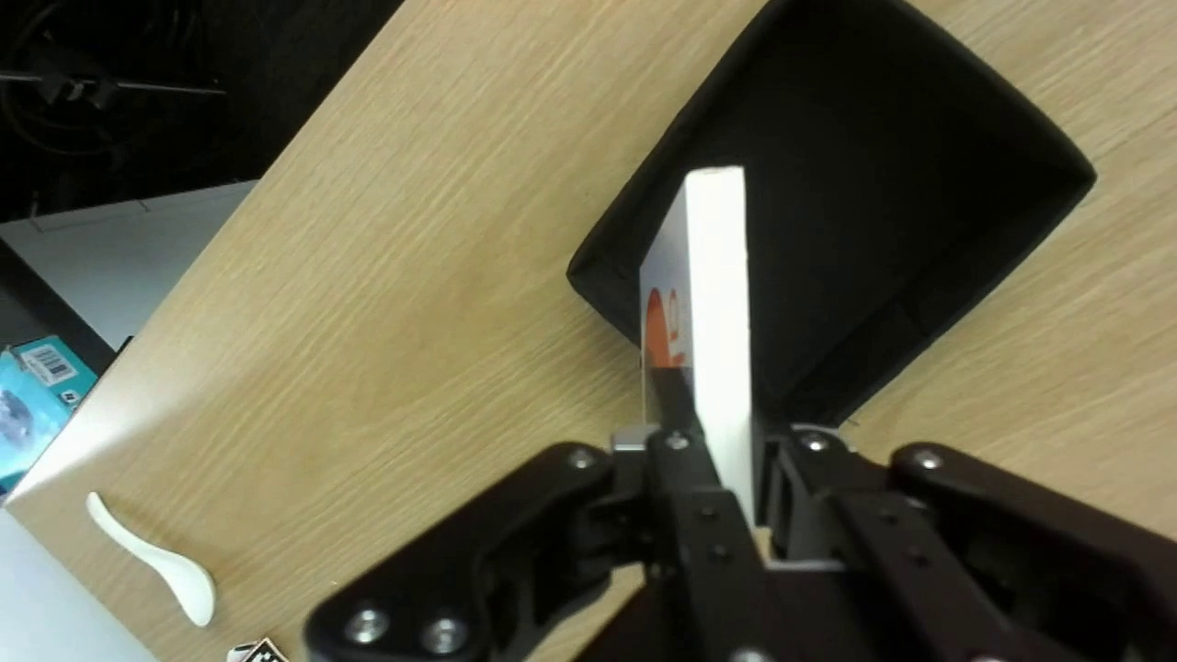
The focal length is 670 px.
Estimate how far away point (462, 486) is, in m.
0.449
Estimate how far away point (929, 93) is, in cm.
30.8
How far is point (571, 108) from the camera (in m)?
0.350
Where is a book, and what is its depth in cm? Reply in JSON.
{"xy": [696, 332], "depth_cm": 15.1}
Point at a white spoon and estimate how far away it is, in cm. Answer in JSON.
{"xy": [189, 582], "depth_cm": 52.8}
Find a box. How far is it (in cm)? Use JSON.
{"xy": [917, 176], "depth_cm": 32.1}
